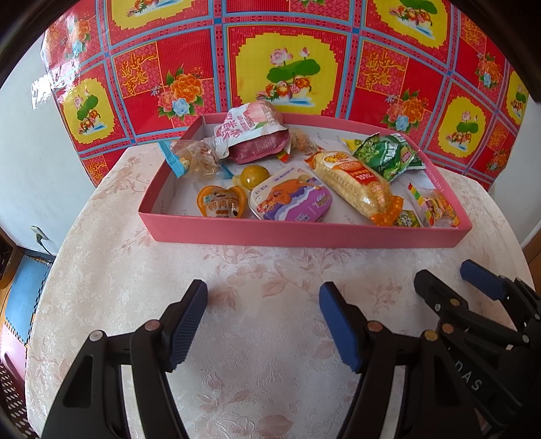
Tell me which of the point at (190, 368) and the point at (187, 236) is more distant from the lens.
The point at (187, 236).
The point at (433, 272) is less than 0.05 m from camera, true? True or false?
False.
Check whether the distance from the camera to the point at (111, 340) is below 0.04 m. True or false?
False.
